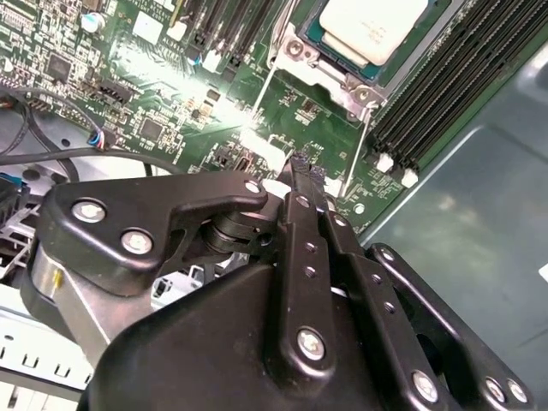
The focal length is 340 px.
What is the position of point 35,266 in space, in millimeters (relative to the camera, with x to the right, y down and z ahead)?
(-52, 14, 73)

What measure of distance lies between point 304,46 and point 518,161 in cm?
12.3

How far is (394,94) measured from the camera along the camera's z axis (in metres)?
0.197

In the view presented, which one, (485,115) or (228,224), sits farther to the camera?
(485,115)

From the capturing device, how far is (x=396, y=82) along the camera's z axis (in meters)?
0.192

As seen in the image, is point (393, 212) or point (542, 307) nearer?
point (542, 307)

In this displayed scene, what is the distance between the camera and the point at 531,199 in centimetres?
15.1

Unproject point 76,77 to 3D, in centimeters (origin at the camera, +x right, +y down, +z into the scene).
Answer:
(-11.2, -7.2, 19.3)

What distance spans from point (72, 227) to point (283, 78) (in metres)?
0.155

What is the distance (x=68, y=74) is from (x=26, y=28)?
0.090ft

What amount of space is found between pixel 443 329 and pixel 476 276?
7.5cm

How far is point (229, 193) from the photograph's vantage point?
105 millimetres

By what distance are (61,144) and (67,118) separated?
0.031m

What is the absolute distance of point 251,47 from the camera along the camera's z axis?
183 mm

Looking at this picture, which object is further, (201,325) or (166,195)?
(166,195)

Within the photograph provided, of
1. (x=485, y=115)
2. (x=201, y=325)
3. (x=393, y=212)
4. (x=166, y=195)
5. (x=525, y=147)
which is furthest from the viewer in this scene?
(x=393, y=212)

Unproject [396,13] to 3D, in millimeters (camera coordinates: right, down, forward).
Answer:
(62, -95, 168)

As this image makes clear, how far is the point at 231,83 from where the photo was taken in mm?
195

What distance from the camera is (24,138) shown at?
20.6cm

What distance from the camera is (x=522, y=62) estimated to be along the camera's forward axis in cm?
18.6

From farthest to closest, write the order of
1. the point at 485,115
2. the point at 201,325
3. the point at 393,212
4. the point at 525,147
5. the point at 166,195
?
the point at 393,212 → the point at 485,115 → the point at 525,147 → the point at 166,195 → the point at 201,325

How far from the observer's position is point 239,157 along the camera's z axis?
0.721ft

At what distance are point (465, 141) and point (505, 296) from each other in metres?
0.101
